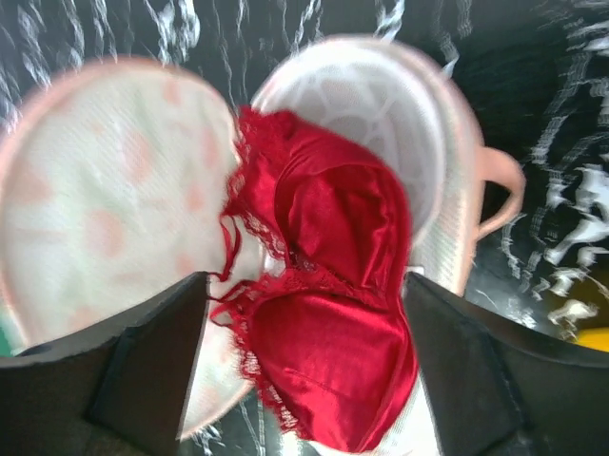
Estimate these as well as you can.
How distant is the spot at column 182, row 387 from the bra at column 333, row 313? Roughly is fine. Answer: 6 inches.
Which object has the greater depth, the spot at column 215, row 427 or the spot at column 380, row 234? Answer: The spot at column 215, row 427.
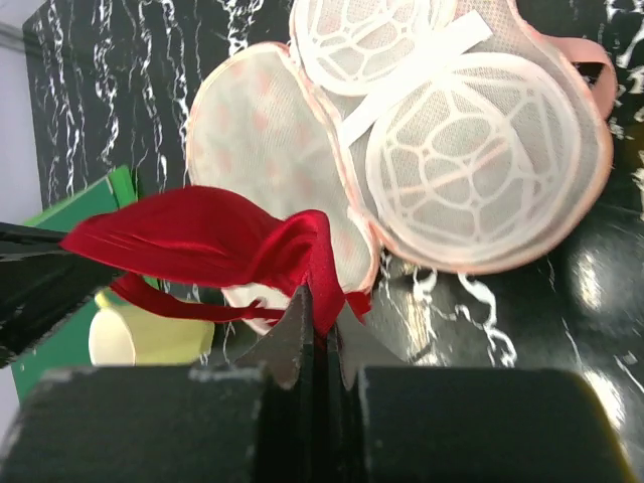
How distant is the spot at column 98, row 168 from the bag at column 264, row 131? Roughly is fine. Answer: 13 inches.
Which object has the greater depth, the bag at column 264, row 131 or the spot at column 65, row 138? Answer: The spot at column 65, row 138.
